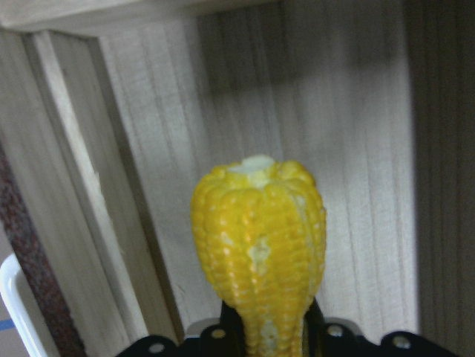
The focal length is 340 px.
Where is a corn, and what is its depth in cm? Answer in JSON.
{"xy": [257, 211], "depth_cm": 11.5}
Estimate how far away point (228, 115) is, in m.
0.165
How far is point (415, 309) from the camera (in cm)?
20.7
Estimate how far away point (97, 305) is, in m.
0.125
